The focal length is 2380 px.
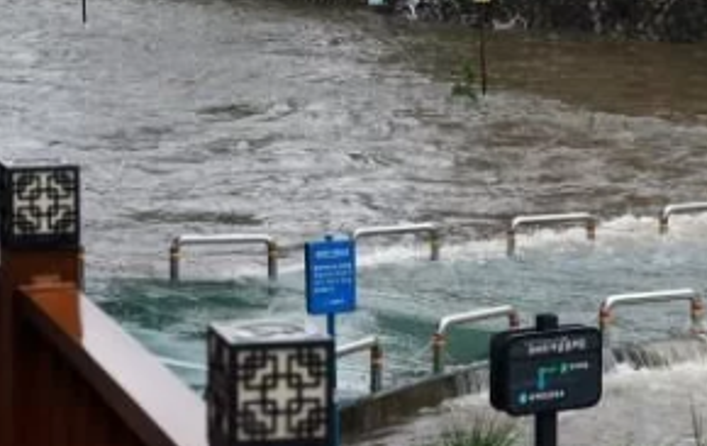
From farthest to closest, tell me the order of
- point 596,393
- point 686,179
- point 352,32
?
point 352,32 → point 686,179 → point 596,393

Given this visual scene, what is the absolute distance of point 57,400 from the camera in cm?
420

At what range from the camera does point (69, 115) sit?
109 feet

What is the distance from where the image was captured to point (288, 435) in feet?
9.49

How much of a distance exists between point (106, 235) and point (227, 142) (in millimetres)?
7286

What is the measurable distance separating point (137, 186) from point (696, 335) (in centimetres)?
1106

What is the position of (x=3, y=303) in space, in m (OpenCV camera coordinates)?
(-0.66, 0.15, 4.45)

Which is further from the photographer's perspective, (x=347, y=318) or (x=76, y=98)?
(x=76, y=98)

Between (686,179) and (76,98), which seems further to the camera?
(76,98)

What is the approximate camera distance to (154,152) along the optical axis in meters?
29.9

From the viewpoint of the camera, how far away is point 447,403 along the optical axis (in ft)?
52.5

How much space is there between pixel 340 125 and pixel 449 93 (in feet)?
10.6

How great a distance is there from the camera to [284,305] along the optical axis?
1867cm

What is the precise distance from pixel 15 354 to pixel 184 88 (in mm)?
31553

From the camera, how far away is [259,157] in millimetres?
29436

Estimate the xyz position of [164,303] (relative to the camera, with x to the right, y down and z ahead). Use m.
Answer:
(-1.50, 0.64, 18.85)

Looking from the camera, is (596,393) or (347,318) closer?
(596,393)

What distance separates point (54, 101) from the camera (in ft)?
113

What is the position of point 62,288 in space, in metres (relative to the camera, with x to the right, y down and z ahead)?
(-0.53, 0.12, 4.31)

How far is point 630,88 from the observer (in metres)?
35.9

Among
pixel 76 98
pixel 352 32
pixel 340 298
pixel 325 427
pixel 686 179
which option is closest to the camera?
pixel 325 427

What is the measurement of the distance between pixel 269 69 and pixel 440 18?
7894mm

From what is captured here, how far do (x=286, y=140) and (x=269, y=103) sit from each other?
3287mm
